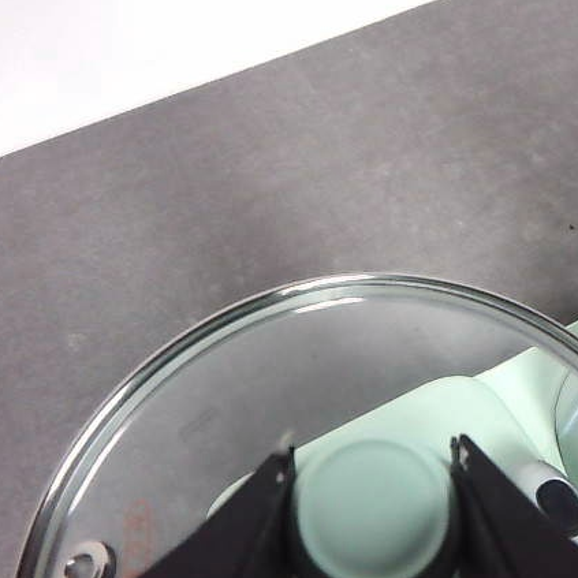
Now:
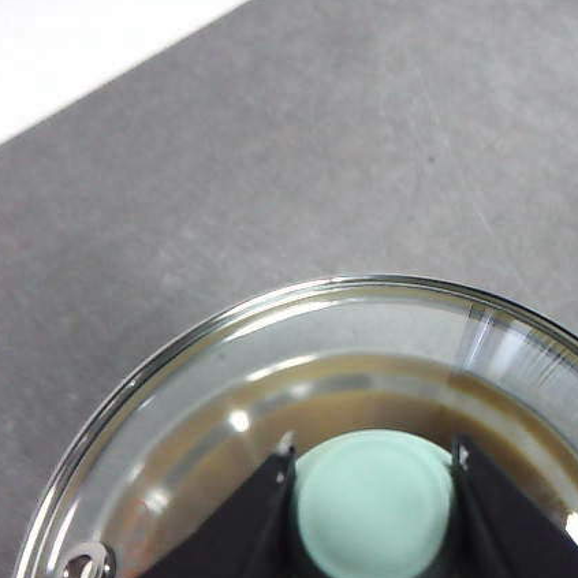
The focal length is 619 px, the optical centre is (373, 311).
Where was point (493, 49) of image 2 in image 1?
out of view
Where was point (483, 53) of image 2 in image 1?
out of view
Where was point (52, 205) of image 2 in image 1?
[450, 74]
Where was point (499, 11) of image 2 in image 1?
out of view
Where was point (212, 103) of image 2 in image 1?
out of view
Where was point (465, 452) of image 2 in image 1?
on the gripper
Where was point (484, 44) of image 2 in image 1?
out of view
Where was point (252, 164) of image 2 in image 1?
out of view
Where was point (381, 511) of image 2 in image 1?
moved
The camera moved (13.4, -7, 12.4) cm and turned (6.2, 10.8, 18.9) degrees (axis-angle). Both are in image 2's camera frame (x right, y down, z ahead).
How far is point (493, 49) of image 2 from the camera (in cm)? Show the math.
Same point in image 1: out of view, so can't triangulate
Depth by eye ≈ 56.3 cm
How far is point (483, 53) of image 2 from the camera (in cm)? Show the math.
Same point in image 1: out of view, so can't triangulate
Depth by eye ≈ 55.9 cm
